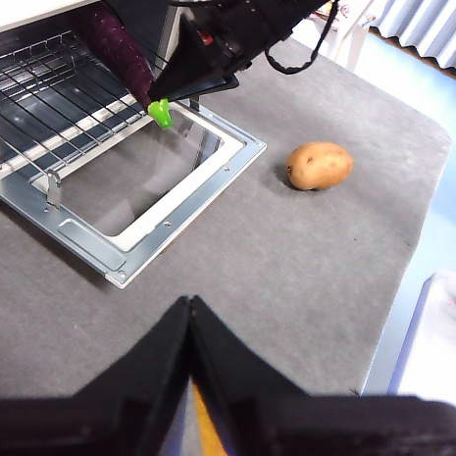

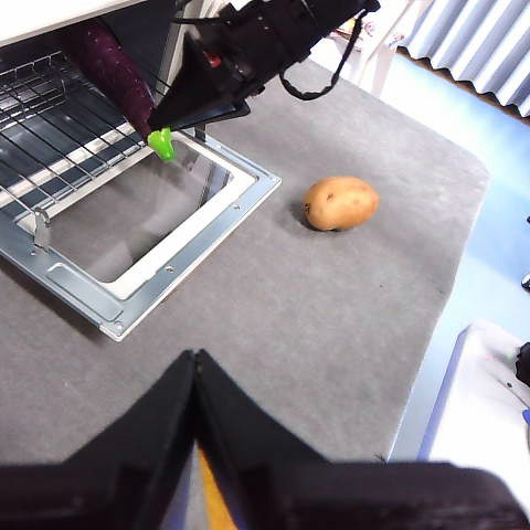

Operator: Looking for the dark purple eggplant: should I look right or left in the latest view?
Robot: left
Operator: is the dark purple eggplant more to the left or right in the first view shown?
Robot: left
